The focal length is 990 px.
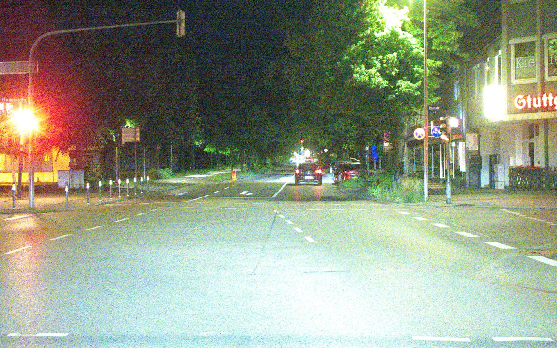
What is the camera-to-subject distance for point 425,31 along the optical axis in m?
40.4

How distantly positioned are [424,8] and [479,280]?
28.8 metres

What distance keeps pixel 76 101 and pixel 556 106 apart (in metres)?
29.1

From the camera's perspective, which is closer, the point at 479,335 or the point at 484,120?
the point at 479,335

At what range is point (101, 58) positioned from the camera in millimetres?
57572

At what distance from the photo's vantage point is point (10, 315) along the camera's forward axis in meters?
9.68

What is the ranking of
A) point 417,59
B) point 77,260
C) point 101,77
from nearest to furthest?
1. point 77,260
2. point 417,59
3. point 101,77

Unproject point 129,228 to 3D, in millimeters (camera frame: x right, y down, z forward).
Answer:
(-3263, 1270, 22033)

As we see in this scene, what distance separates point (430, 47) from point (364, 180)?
629 inches

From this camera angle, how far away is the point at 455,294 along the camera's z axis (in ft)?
37.4

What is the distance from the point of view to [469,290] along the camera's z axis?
12.0 metres

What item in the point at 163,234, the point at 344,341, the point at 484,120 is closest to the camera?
the point at 344,341

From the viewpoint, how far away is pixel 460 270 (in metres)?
13.9

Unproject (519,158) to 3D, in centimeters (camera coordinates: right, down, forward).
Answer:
(1138, -56, 4658)

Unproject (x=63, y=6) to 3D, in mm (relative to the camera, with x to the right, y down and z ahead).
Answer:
(-12776, -9746, 59600)

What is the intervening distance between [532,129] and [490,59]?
4114 millimetres

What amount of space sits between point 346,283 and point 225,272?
6.38ft

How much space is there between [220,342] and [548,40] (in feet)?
110

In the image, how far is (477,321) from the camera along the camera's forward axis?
9.55 meters

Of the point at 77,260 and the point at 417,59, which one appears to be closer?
the point at 77,260

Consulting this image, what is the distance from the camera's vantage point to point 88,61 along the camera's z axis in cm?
5741

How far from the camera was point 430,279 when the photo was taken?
12.9 meters

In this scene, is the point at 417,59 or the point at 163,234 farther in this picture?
the point at 417,59
